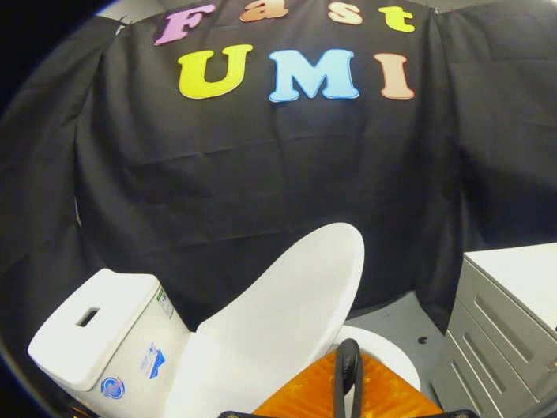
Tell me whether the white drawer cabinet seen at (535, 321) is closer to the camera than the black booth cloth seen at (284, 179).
Yes

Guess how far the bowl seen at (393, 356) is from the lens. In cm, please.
36 cm

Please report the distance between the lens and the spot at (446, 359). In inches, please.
18 in

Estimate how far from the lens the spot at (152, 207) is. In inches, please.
42 in

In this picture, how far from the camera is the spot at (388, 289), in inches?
48 in

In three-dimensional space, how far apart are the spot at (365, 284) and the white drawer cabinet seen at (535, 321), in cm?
106 cm

